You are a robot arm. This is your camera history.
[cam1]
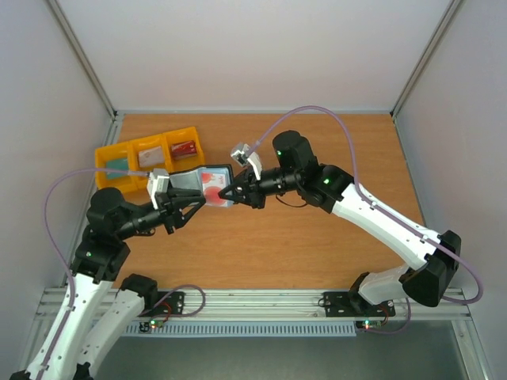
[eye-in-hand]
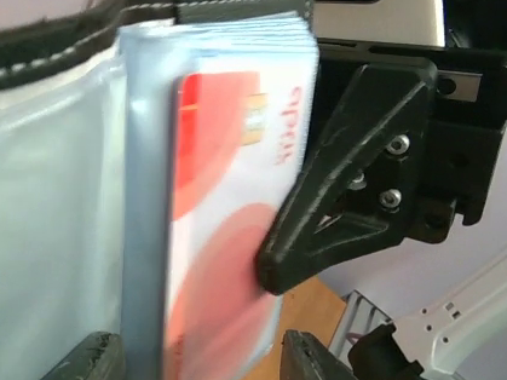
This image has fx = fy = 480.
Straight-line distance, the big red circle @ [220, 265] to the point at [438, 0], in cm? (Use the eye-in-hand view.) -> 11.6 cm
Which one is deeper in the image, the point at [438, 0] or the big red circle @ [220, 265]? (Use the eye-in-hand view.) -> the point at [438, 0]
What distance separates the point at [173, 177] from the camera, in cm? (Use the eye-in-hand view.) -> 8.7 cm
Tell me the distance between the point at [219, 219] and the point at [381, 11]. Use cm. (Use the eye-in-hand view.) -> 10.9 cm
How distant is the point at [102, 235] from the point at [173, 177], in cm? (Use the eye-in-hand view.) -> 1.7 cm
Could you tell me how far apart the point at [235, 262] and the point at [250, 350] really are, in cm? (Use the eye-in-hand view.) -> 3.5 cm
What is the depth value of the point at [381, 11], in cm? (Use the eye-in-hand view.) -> 17.0 cm
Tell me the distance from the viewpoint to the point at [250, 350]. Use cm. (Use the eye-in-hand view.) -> 13.5 cm
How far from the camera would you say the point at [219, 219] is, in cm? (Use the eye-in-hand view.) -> 10.4 cm
